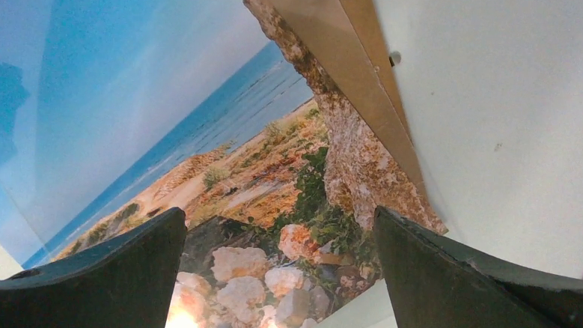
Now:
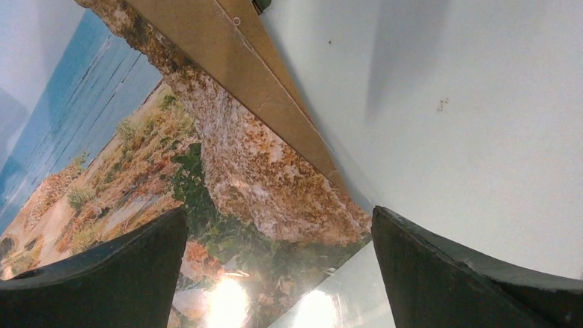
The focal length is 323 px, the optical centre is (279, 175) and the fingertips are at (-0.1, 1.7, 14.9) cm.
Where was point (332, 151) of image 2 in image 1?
[422, 167]
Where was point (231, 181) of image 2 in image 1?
[344, 179]
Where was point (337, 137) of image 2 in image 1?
[427, 157]
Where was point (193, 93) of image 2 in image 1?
[333, 110]
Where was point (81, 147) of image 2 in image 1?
[230, 136]
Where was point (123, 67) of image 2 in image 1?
[285, 84]
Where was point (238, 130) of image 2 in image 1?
[359, 142]
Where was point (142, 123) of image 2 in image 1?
[287, 125]
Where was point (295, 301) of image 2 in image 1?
[370, 285]
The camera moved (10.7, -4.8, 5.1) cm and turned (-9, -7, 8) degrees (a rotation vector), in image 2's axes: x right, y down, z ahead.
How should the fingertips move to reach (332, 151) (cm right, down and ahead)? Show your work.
In image 1: (422, 167)
Lens distortion: small
Corrected for the turn = (422, 167) rotated by (9, 7, -8) degrees = (469, 89)
Parallax in x = 469 - 332 = 137 px
Pixels from centre = 469 - 279 = 190 px
Depth = (focal length * move right - pixels from centre * move ahead) / parallax = (323 * 10.7 - 190 * 5.1) / 137 = (3456.1 - 969) / 137 = 2487.1 / 137 = 18.2 cm
Right of the camera = (x - centre x) * depth / focal length = (332 - 279) * 18.2 / 323 = 3.0 cm
Down from the camera = (y - centre y) * depth / focal length = (151 - 175) * 18.2 / 323 = -1.4 cm
Offset = (right, down, depth) - fingertips = (3.0, -1.4, 18.2) - (-0.1, 1.7, 14.9) = (3.1, -3.1, 3.3) cm
Between the fingers? no
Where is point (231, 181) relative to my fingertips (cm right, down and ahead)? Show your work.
In image 1: (344, 179)
Lens distortion: small
Corrected for the turn = (344, 179) rotated by (9, 7, -8) degrees = (384, 115)
Parallax in x = 384 - 231 = 153 px
Pixels from centre = 384 - 279 = 105 px
Depth = (focal length * move right - pixels from centre * move ahead) / parallax = (323 * 10.7 - 105 * 5.1) / 153 = (3456.1 - 535.5) / 153 = 2920.6 / 153 = 19.1 cm
Right of the camera = (x - centre x) * depth / focal length = (231 - 279) * 19.1 / 323 = -2.8 cm
Down from the camera = (y - centre y) * depth / focal length = (181 - 175) * 19.1 / 323 = 0.4 cm
Offset = (right, down, depth) - fingertips = (-2.8, 0.4, 19.1) - (-0.1, 1.7, 14.9) = (-2.7, -1.3, 4.2) cm
Between the fingers? no
